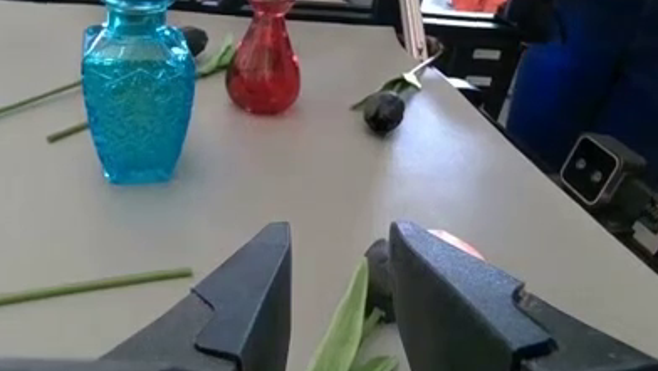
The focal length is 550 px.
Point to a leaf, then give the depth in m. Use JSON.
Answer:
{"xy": [329, 356], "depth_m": 0.250}

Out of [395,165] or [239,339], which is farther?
[395,165]

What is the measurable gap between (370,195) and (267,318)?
330mm

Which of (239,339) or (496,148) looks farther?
(496,148)

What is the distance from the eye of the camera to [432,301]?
8.5 cm

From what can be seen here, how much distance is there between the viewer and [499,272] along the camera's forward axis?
8.3 centimetres

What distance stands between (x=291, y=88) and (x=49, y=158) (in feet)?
0.690

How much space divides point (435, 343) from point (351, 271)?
0.809 feet

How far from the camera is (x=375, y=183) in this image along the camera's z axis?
0.416m

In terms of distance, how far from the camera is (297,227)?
35.6cm

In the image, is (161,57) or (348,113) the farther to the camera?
(348,113)

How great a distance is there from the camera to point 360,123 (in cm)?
50.3

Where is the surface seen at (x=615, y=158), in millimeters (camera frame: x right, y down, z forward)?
(214, -20, 420)

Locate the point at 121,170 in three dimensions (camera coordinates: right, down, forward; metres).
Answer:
(-0.137, -0.010, 0.352)

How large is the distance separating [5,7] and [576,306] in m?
0.664

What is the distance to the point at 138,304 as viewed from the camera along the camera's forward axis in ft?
0.911

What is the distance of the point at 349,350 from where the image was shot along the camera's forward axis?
25.3 cm

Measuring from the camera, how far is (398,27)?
0.791 metres
